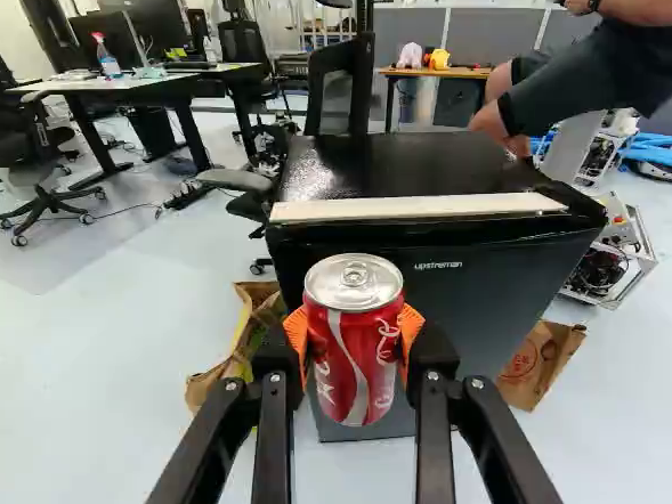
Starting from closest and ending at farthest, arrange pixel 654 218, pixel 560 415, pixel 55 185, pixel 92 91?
pixel 560 415
pixel 92 91
pixel 654 218
pixel 55 185

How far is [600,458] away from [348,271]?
1198 mm

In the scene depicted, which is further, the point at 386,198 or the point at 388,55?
the point at 388,55

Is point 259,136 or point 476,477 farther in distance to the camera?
point 259,136

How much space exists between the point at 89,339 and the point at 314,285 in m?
1.552

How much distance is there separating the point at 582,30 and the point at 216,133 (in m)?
3.876

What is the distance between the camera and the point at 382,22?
2.659 m

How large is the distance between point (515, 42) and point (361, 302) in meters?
3.478

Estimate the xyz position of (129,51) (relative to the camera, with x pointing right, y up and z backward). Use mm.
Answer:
(-1287, 1250, -1815)

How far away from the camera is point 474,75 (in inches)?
93.26

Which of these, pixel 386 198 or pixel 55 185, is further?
pixel 55 185

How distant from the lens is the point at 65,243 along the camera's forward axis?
6.060 ft

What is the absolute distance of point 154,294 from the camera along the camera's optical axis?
4.642 feet

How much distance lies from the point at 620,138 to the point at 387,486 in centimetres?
282.4

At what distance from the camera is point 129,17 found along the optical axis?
1.782 m

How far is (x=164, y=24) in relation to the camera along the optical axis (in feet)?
6.276

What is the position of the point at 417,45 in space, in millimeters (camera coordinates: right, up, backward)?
(731, 1854, -2475)

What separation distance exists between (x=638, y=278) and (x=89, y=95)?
2.800 metres

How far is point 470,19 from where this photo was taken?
2450 mm

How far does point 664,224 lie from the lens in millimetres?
1714

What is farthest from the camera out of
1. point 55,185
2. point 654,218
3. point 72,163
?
point 72,163

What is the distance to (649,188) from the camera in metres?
2.136

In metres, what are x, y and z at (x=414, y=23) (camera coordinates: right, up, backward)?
(0.741, 2.138, -2.584)
